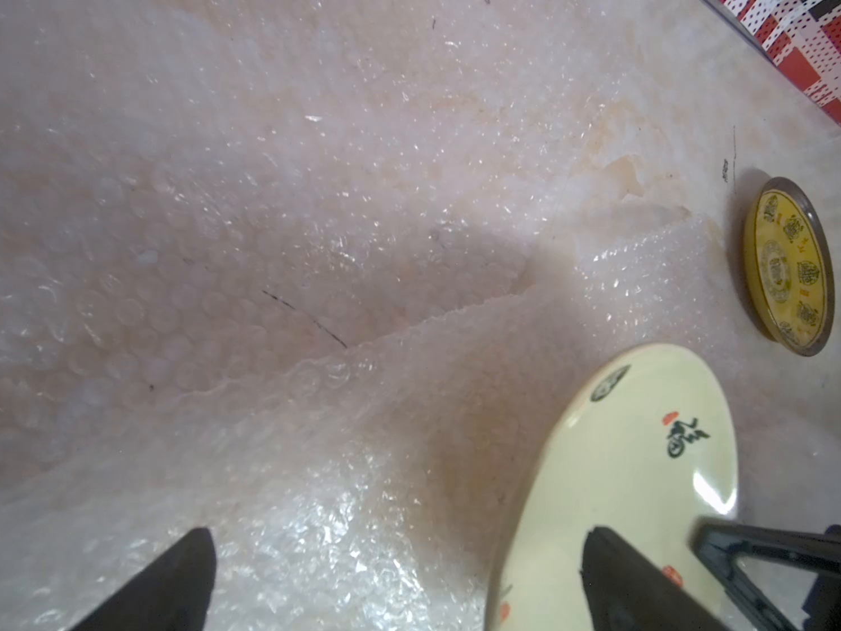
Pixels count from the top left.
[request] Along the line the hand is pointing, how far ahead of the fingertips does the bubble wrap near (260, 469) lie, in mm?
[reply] 49
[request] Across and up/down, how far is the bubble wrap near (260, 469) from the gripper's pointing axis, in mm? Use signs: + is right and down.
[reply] [-54, 24]
